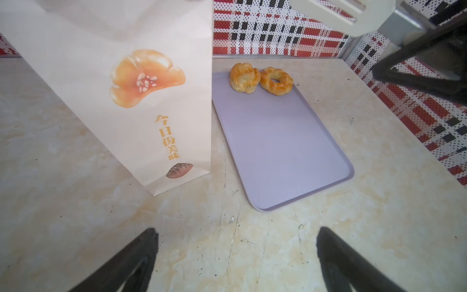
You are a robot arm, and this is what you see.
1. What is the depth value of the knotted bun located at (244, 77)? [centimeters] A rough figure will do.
~43 centimeters
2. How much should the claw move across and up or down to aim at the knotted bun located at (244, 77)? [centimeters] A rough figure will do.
2 centimeters right and 4 centimeters up
